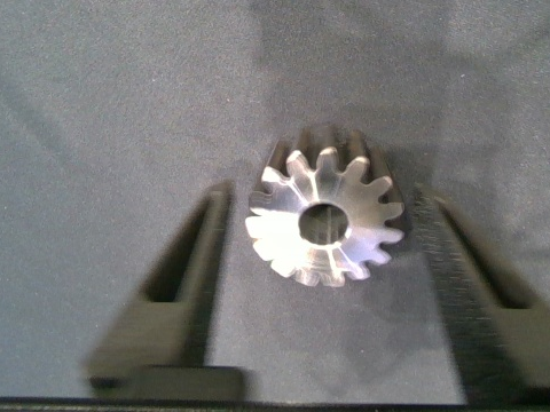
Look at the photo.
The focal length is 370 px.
From the camera, how far is the spot at (253, 296)?
173 millimeters
Guess how far the spot at (295, 299) is from the lens.
170 millimeters
How far does the spot at (22, 38) sit from the spot at (295, 299)?
146 millimeters
Tell me: the spot at (380, 358) or the spot at (484, 362), which is nearer the camera?
The spot at (484, 362)
Work out how far the spot at (25, 177) is from the camera's viewpoint.
159 millimeters
